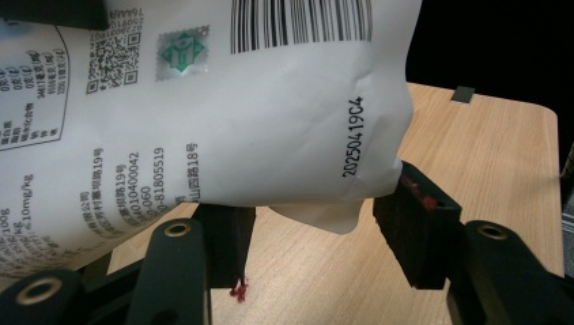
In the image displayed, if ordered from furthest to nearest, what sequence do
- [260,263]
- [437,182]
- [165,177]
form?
[437,182] → [260,263] → [165,177]

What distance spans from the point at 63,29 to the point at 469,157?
11.81 inches

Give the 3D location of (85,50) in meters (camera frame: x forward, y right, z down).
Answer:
(0.064, -0.044, -0.024)

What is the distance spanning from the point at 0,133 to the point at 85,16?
30 mm

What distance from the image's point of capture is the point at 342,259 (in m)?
0.19

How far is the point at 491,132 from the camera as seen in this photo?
298 mm

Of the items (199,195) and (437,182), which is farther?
(437,182)

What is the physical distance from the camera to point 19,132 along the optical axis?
0.202ft

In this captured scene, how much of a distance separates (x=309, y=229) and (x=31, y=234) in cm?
17.2

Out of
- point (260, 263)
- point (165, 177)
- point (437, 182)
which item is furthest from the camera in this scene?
point (437, 182)

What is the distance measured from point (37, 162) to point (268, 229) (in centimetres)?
17.0

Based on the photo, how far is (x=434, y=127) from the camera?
0.31m

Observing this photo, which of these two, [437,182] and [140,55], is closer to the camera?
[140,55]

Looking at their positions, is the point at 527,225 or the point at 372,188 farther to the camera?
the point at 527,225

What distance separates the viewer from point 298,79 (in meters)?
0.06

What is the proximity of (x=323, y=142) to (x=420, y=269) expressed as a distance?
0.04 metres

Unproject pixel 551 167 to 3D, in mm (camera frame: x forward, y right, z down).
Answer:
(250, 226, 5)

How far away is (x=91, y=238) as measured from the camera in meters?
0.06

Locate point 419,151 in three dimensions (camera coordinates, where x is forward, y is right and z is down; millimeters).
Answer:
(281, 126, -10)

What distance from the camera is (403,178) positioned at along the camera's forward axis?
0.08 m

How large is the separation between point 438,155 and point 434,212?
0.23m

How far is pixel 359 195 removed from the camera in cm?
6.8

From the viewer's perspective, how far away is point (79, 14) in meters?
0.06
